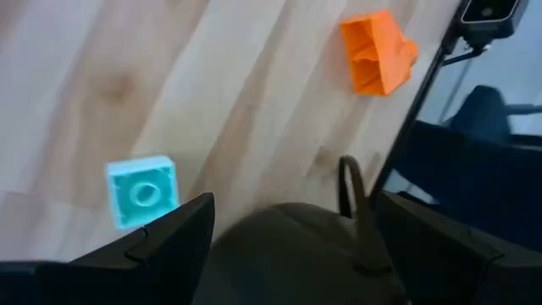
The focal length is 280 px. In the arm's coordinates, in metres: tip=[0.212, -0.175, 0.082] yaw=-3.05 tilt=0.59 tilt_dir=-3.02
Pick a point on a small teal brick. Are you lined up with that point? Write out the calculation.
Small teal brick: at (141, 178)
Going straight down, the gripper lands at: (210, 146)
Error right in the image: about -0.047 m
Error up in the image: about -0.005 m
Image right, in the arm's axes = (cos(yaw), sin(yaw)) = (cos(-3.05), sin(-3.05)) = (-0.996, -0.091)
Image up, in the arm's axes = (-sin(yaw), cos(yaw)) = (0.091, -0.996)
Move = error right * image right + error up * image up = -0.047 * (-0.996, -0.091) + (-0.005) * (0.091, -0.996) = (0.046, 0.009) m
Target = tip + move = (0.212, -0.175) + (0.046, 0.009) = (0.258, -0.166) m
Distance to move = sqrt(0.046^2 + 0.009^2) = 0.047 m
Lined up (within 0.02 m)? 0.047 >= 0.02, so no
